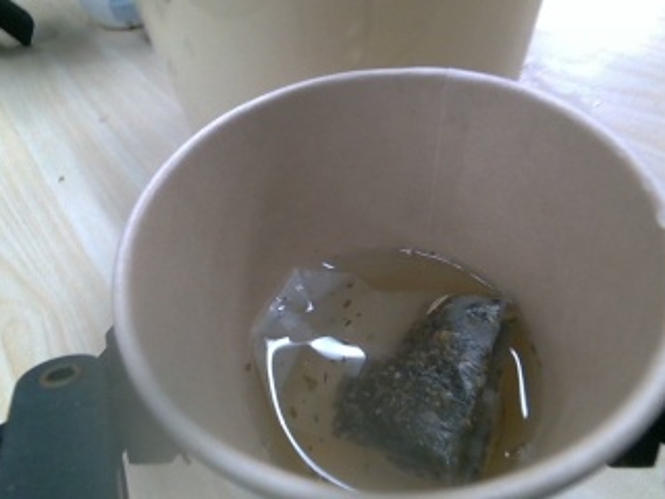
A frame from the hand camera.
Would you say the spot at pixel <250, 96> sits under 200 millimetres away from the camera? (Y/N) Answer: Y
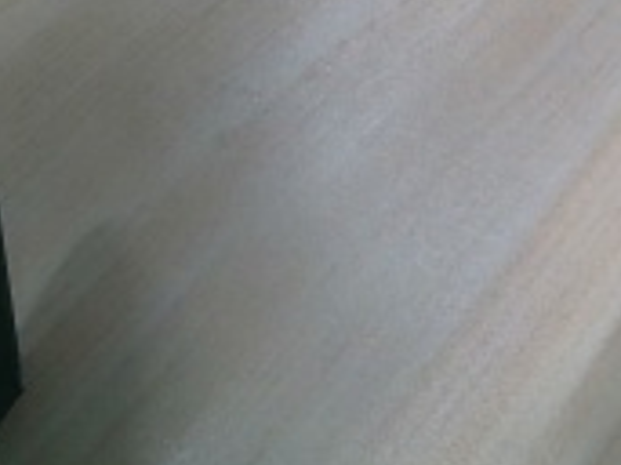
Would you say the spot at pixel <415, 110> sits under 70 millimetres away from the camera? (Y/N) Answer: N
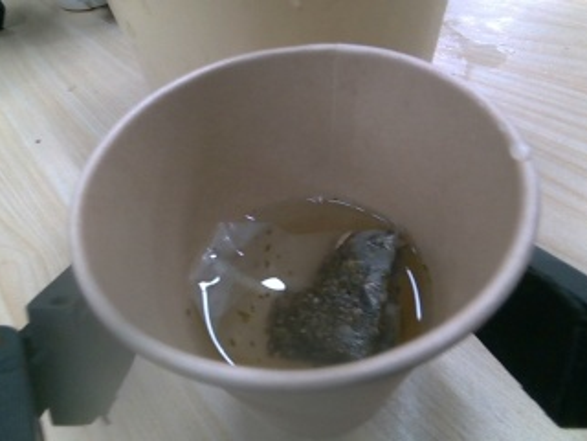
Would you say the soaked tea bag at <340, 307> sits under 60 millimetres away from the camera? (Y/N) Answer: N
